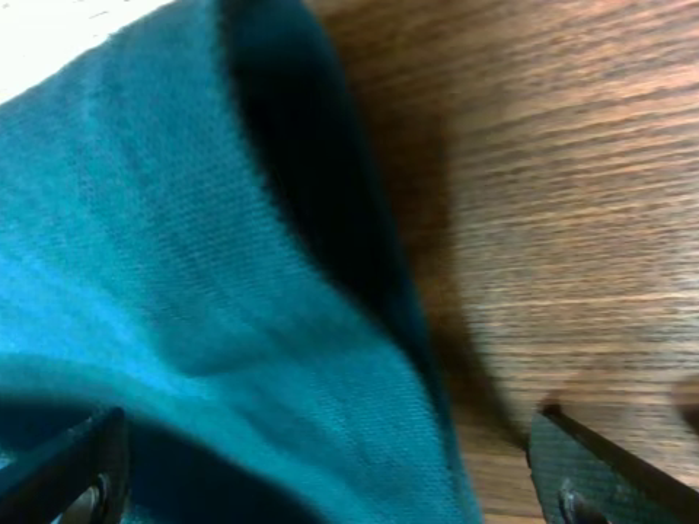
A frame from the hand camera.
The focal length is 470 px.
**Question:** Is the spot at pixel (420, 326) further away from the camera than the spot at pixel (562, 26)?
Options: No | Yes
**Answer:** Yes

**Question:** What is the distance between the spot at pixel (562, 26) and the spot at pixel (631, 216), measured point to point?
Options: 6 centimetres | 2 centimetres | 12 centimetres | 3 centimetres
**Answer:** 3 centimetres

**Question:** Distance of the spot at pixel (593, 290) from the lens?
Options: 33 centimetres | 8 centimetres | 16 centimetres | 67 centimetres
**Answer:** 8 centimetres

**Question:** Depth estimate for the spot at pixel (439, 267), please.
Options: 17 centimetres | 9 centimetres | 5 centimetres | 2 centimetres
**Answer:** 9 centimetres

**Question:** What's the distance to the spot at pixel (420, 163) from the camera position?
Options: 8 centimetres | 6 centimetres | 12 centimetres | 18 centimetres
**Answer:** 8 centimetres

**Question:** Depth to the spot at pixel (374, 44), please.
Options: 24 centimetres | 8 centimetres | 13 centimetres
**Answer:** 8 centimetres

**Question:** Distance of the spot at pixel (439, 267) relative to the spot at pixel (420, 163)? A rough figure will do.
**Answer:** 2 centimetres.

